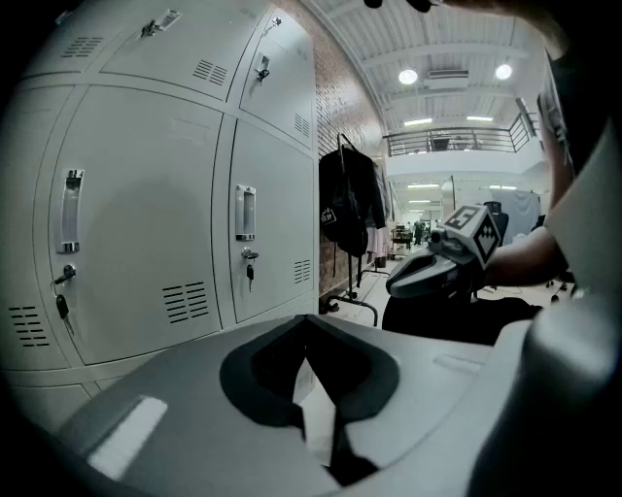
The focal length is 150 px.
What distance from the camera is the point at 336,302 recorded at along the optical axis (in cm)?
159.2

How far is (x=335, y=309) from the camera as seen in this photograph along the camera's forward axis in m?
1.478

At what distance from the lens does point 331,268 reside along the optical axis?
1.508 metres

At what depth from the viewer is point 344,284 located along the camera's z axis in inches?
75.00

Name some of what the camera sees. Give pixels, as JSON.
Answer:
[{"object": "key", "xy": [249, 275]}]
